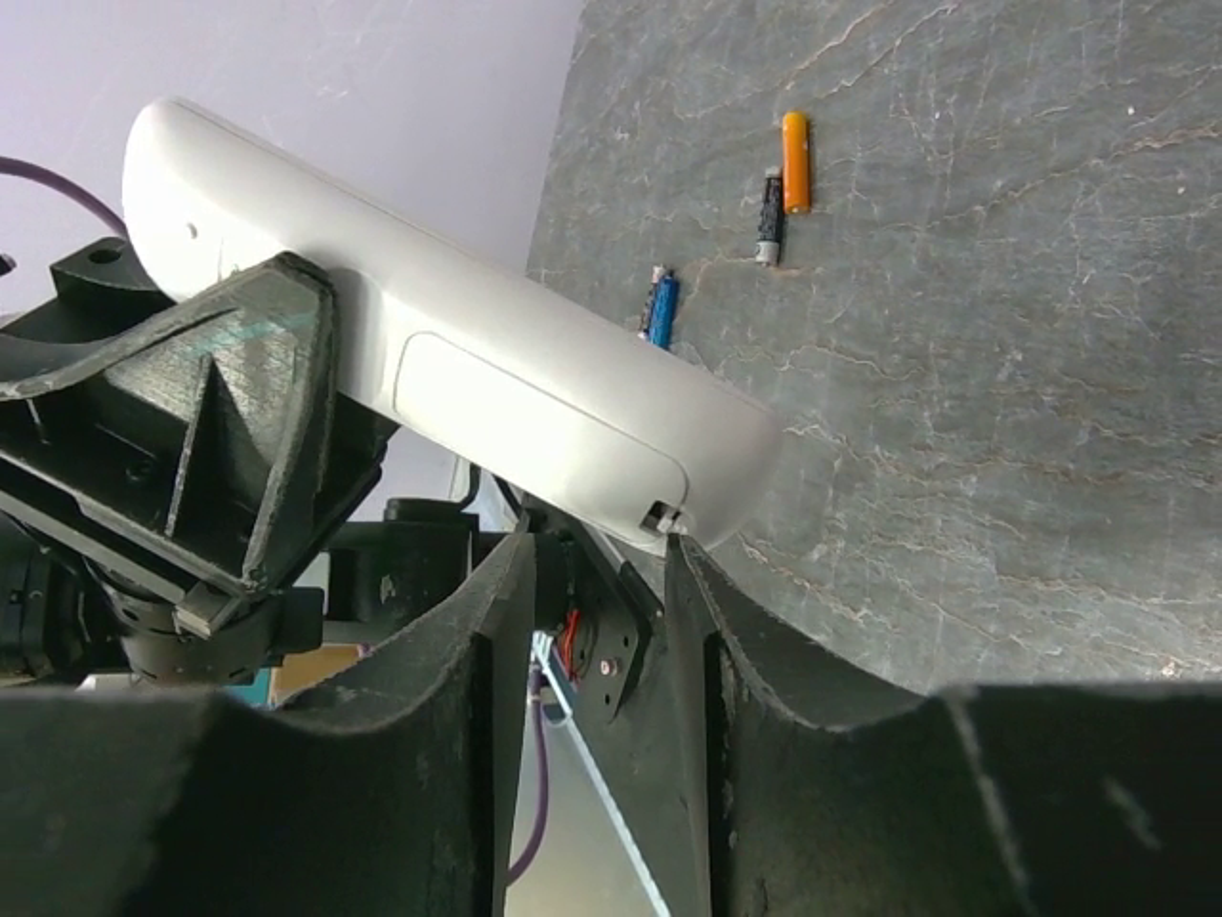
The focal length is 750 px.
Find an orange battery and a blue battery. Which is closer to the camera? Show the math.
Orange battery: pixel (795, 132), depth ~ 31.5 cm
Blue battery: pixel (669, 287), depth ~ 40.4 cm
Comparison: 31.5 < 40.4
Answer: orange battery
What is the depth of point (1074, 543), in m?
0.21
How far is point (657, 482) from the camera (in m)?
0.14
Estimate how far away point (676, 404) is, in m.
0.14
